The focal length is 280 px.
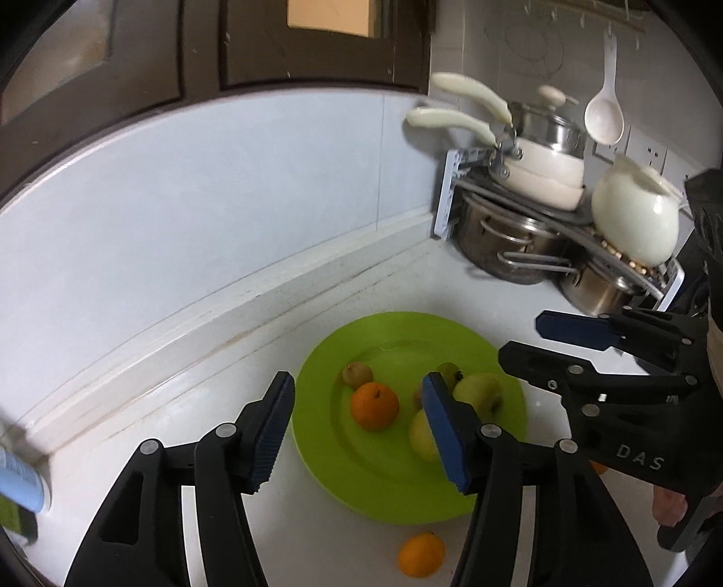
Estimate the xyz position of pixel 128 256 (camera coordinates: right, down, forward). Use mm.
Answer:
(-201, -44, 178)

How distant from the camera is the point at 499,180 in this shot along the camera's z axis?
350mm

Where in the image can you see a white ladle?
(604, 118)

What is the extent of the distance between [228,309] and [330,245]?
0.489ft

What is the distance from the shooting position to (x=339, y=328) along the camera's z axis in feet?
0.95

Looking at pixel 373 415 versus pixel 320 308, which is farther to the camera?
pixel 320 308

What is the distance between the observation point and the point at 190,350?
0.26 m

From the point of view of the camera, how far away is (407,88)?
34.9 centimetres

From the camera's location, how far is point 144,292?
0.673 ft

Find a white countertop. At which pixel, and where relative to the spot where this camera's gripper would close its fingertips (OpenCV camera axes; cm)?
[190, 433], offset (-16.2, 8.8, 8.0)

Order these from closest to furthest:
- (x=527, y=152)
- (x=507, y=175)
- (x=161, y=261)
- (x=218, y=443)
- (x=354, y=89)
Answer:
(x=218, y=443), (x=161, y=261), (x=354, y=89), (x=527, y=152), (x=507, y=175)

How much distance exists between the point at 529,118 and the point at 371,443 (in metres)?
0.45

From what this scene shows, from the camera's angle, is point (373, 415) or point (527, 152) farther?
point (527, 152)

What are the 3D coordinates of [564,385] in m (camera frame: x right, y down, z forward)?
(0.085, 0.033, 0.089)

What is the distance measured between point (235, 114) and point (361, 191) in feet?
0.63

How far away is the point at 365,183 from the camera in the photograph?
13.03 inches

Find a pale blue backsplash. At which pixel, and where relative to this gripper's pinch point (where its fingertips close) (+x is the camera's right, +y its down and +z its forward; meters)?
(225, 198), offset (-0.123, -0.134, 0.091)

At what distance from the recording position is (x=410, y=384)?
0.26 meters

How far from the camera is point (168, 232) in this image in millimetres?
198

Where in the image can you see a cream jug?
[637, 221]

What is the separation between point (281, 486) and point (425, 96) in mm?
503
